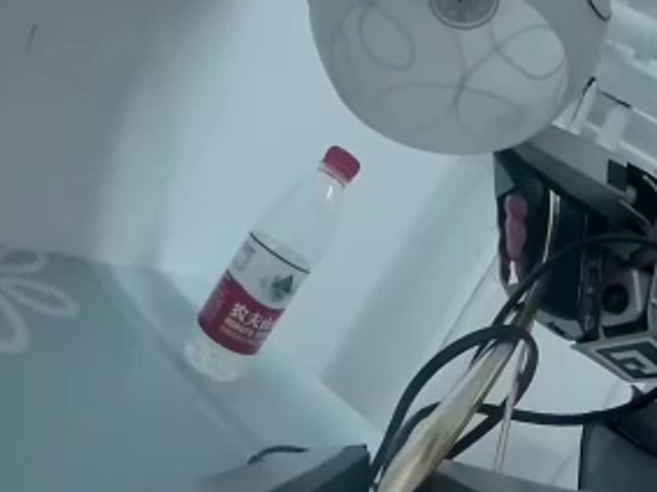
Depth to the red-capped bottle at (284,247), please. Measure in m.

0.274

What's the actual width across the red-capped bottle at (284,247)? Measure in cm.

5.8

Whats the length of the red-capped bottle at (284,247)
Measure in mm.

225

